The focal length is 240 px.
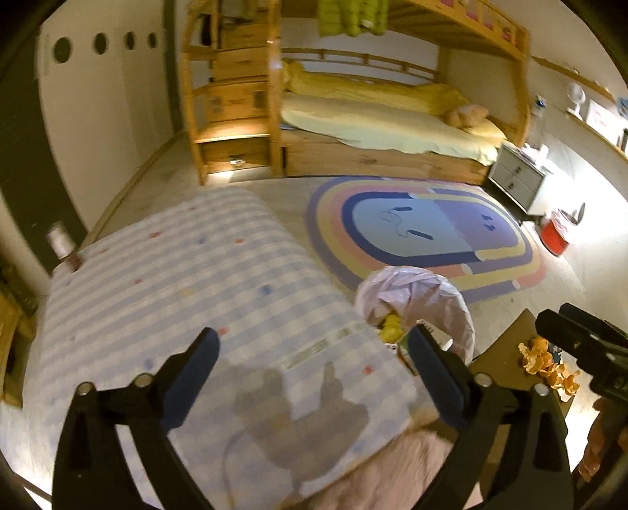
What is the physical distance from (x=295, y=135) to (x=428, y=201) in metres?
0.821

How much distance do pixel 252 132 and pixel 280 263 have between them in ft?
3.753

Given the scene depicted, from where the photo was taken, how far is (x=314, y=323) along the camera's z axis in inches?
9.83

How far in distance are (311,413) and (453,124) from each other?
223.7 cm

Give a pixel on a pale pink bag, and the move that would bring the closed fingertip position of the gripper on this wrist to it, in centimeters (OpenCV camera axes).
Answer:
[443, 309], offset (30.1, 6.8, 36.6)

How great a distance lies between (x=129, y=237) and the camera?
13.08 inches

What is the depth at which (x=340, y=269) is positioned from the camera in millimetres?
876

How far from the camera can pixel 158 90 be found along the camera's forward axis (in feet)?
4.510

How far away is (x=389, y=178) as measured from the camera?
1383 mm

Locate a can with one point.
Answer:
(58, 242)

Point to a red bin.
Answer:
(555, 237)

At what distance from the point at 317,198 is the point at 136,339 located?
107.8 cm

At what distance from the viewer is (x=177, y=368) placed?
0.074 meters

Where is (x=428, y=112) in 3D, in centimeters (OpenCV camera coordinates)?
(112.5, -149.5, 182.2)

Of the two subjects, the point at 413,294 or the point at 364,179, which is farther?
the point at 364,179

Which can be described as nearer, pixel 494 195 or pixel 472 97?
pixel 494 195

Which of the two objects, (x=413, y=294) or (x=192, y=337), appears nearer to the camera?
(x=192, y=337)

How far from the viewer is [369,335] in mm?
255

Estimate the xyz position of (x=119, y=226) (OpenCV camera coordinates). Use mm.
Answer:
(-1087, -219, 1022)

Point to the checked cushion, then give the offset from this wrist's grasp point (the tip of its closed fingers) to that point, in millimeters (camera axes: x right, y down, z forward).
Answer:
(189, 298), offset (-148, 5, 131)

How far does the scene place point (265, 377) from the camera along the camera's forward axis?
0.677 feet

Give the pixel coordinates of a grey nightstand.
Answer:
(515,178)
